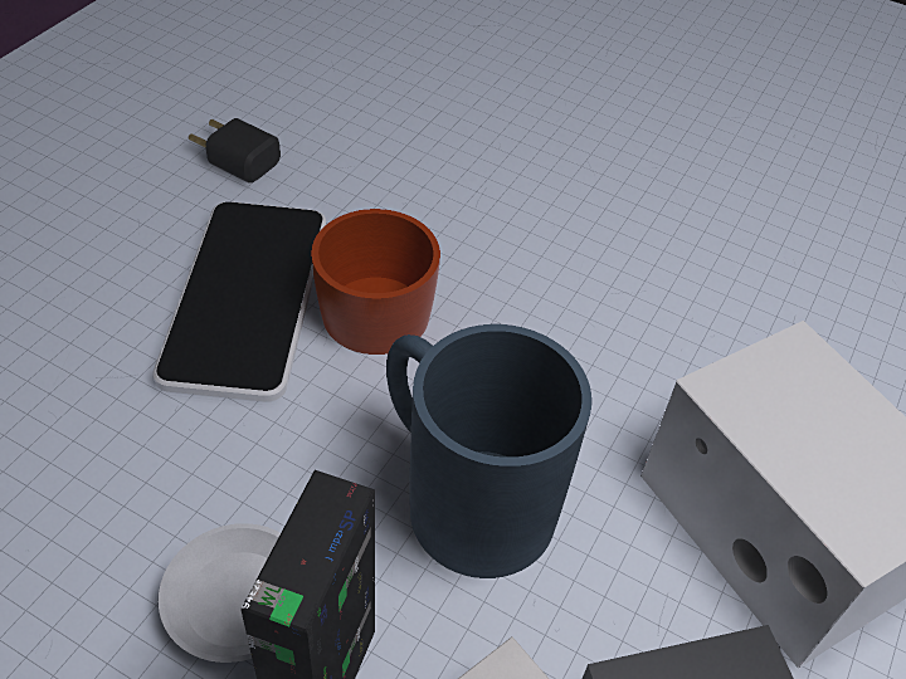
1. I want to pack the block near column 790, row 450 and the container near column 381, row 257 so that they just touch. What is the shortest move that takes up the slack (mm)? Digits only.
137
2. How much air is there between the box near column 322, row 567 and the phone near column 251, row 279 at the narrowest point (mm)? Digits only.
122
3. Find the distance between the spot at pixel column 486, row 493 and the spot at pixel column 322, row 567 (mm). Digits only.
92
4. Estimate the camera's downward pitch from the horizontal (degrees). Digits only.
49
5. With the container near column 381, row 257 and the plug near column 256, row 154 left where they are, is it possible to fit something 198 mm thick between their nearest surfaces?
no
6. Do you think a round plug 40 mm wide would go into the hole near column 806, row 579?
no
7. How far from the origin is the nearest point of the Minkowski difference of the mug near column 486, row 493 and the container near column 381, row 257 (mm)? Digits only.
44
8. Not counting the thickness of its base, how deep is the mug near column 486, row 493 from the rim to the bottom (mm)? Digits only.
90
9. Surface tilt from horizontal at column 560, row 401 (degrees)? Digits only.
90
